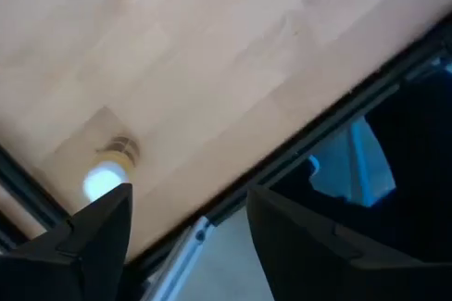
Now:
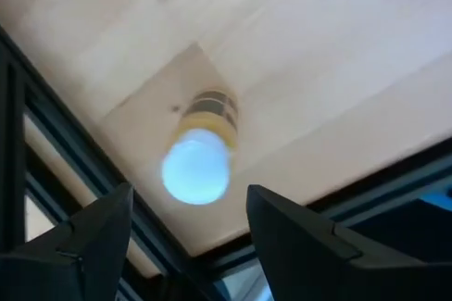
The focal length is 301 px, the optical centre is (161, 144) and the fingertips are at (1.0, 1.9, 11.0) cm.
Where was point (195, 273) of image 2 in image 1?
[128, 276]
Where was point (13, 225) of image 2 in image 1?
out of view
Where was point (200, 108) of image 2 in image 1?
[109, 148]
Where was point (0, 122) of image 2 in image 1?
out of view
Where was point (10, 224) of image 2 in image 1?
out of view
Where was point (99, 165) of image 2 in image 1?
[41, 198]
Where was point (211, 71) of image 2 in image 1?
[118, 123]
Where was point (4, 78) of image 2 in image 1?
out of view
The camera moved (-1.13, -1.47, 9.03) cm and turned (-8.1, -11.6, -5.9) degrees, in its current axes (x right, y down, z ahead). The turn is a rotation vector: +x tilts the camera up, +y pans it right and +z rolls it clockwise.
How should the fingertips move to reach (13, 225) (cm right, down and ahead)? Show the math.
Same point in image 1: out of view, so can't triangulate
Depth ≈ 15.1 cm
Right of the camera = (x - centre x) * depth / focal length = (13 - 161) * 15.1 / 301 = -7.4 cm
Down from the camera = (y - centre y) * depth / focal length = (225 - 144) * 15.1 / 301 = 4.1 cm
Offset = (right, down, depth) - fingertips = (-7.4, 4.1, 15.1) - (1.0, 1.9, 11.0) = (-8.4, 2.2, 4.1) cm
Would the fingertips close on that exact spot? no
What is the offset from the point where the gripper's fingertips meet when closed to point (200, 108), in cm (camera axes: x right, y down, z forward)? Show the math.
Same point in image 1: (109, 148)
Lens distortion: small
Without the rotation = (109, 148) rotated by (8.1, 11.6, 5.9) degrees = (172, 103)
Disparity in x = 172 - 200 = -28 px
Pixels from centre = 172 - 161 = 11 px
Depth = (focal length * move right - pixels from centre * move ahead) / disparity = (301 * (-1.13) - 11 * 9.03) / (-28) = (-340.13 - 99.33) / (-28) = -439.46 / (-28) = 15.7 cm
Right of the camera = (x - centre x) * depth / focal length = (200 - 161) * 15.7 / 301 = 2.0 cm
Down from the camera = (y - centre y) * depth / focal length = (108 - 144) * 15.7 / 301 = -1.9 cm
Offset = (right, down, depth) - fingertips = (2.0, -1.9, 15.7) - (1.0, 1.9, 11.0) = (1.0, -3.8, 4.7) cm
Would the fingertips close on that exact spot? no
